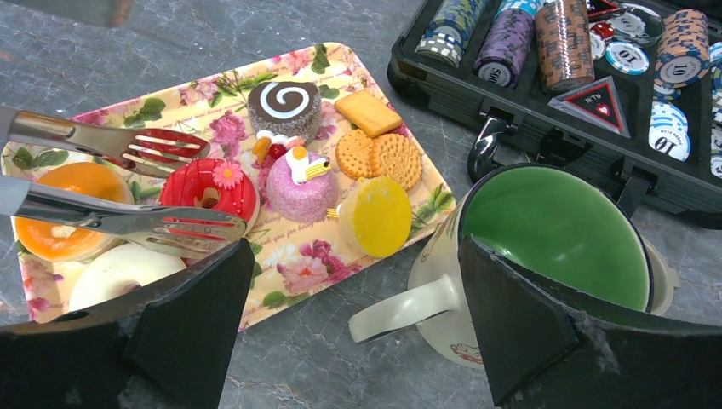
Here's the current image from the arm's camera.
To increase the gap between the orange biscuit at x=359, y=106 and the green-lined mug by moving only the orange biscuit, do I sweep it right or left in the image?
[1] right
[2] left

[2]

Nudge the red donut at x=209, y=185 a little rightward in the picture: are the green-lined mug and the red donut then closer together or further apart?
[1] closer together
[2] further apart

[1]

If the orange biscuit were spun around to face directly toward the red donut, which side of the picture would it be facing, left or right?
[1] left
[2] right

[1]

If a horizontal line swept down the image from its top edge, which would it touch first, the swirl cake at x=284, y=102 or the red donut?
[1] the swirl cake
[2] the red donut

[1]

